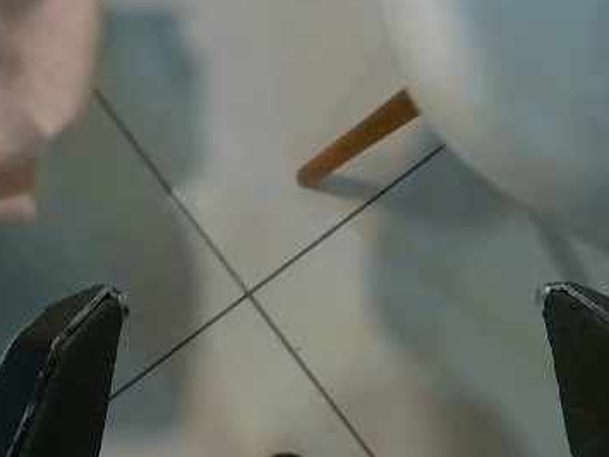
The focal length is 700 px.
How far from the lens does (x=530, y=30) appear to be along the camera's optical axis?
13.87 inches

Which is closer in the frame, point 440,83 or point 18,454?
point 18,454

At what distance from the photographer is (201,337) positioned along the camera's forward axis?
71.5 cm

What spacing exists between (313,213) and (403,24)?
36.6 cm

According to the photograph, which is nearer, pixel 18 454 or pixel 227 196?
pixel 18 454

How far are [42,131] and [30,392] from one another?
0.790 ft

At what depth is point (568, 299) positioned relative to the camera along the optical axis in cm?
10.8

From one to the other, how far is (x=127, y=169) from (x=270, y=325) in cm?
22.4

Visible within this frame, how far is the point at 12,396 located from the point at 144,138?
27.51 inches

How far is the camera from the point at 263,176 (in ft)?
2.48

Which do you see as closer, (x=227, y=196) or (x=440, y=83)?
(x=440, y=83)

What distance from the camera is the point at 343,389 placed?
718 millimetres

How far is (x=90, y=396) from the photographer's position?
0.09 meters

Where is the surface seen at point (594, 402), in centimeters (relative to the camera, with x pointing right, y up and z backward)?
(3.9, -2.4, -9.5)

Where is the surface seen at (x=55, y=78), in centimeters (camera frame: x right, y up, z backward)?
(-11.1, 6.7, -31.0)

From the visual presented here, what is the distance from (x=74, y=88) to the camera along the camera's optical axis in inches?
12.49

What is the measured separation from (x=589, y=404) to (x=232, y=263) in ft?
2.12

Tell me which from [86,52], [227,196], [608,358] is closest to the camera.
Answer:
[608,358]

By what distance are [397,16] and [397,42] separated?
15 millimetres

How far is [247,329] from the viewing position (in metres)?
0.72

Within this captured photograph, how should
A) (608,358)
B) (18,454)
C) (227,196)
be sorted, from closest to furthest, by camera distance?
1. (18,454)
2. (608,358)
3. (227,196)

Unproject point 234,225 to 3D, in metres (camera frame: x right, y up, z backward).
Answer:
(-0.075, 0.003, -0.740)

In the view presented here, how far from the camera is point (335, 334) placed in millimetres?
729
